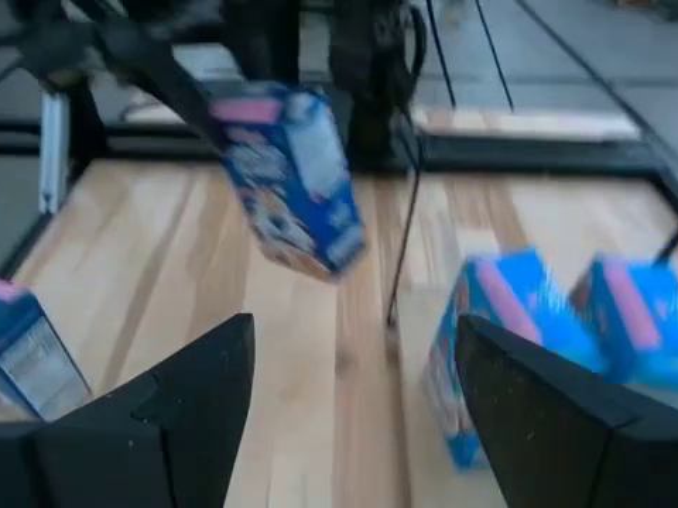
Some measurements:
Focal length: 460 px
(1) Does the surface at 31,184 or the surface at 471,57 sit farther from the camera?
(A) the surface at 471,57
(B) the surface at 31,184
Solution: A
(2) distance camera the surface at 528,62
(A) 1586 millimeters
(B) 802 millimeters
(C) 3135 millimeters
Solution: C
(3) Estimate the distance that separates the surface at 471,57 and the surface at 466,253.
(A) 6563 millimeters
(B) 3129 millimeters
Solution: B
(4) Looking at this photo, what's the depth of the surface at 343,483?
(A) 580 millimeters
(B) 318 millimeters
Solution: B
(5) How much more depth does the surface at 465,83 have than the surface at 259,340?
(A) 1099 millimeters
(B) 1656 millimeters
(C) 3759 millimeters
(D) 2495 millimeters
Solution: D
